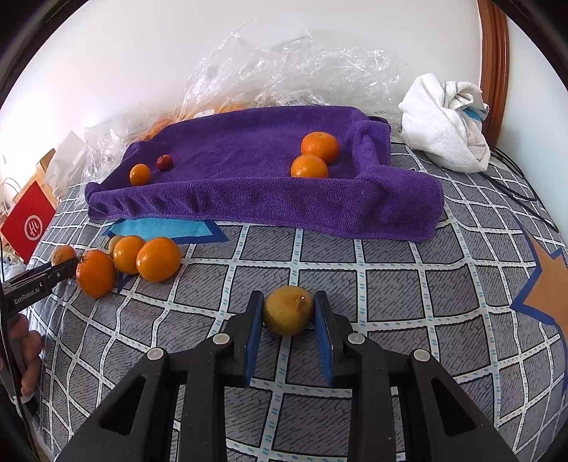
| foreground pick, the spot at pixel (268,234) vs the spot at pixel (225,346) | spot at pixel (225,346) |
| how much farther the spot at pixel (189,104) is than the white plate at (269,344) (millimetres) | Not in frame |
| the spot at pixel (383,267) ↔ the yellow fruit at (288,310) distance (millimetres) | 70 |
